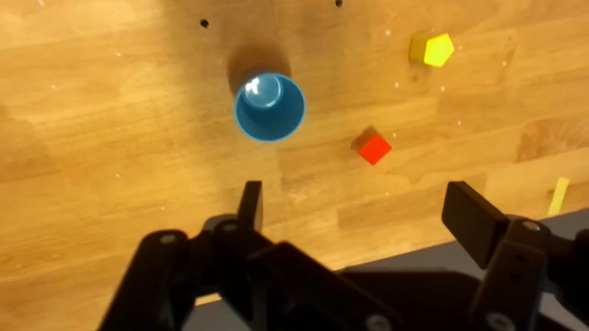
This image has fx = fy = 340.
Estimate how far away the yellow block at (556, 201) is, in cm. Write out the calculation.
True size ≈ 8.1 cm
Edge pixels: (552, 215), (564, 177)
Size in pixels = √((564 - 552)² + (215 - 177)²) = 40 px
Distance = focal length · true size / size in pixels = 340 · 8.1 / 40 = 68.8 cm
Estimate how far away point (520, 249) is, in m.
0.095
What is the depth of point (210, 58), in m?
0.419
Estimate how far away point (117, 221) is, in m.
0.496
